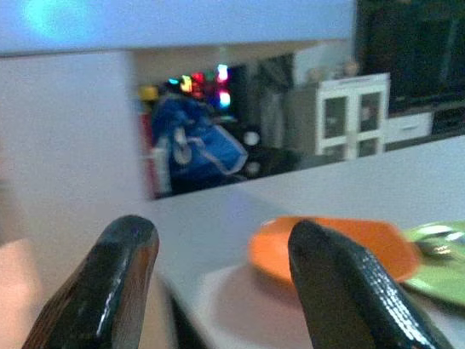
**Question:** Measure the width of the bag from the image. Report lengths in centimetres.
**Answer:** ~24.6 cm.

